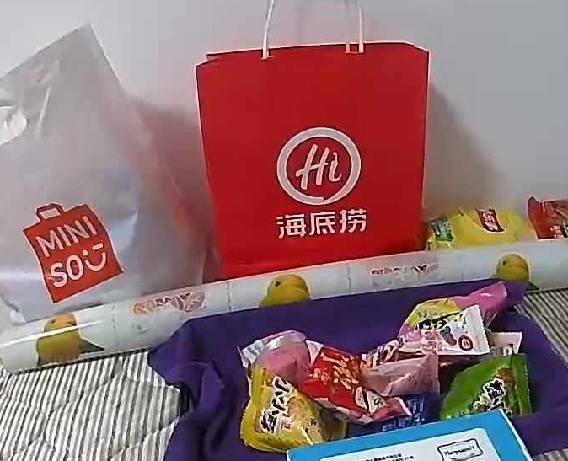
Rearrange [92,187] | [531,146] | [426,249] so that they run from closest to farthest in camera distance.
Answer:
[92,187], [426,249], [531,146]

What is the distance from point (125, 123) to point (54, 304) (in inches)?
7.89

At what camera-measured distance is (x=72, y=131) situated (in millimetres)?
451

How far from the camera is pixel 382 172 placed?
539 millimetres

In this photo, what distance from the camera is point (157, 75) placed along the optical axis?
60.7cm

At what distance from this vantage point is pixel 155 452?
16.01 inches

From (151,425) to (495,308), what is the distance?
332 millimetres

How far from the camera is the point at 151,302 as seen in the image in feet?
1.70

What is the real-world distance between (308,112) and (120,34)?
0.27 m

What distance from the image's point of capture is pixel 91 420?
450 millimetres

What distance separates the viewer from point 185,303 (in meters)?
0.52

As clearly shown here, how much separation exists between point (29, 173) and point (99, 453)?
26.6cm

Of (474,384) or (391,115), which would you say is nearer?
(474,384)

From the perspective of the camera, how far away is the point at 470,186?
0.69 m

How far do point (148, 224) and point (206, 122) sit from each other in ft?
0.38

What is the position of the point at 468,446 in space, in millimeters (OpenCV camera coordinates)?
(117, 138, 297)

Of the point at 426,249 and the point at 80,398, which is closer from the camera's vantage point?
the point at 80,398

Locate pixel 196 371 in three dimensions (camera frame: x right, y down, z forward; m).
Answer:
(-0.081, 0.121, 0.448)

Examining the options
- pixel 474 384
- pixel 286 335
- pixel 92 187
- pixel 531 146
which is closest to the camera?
pixel 474 384

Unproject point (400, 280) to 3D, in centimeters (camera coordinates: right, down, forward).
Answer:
(12.1, 5.1, 52.7)

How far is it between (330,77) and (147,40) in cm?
24.6

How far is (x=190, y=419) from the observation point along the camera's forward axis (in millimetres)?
387
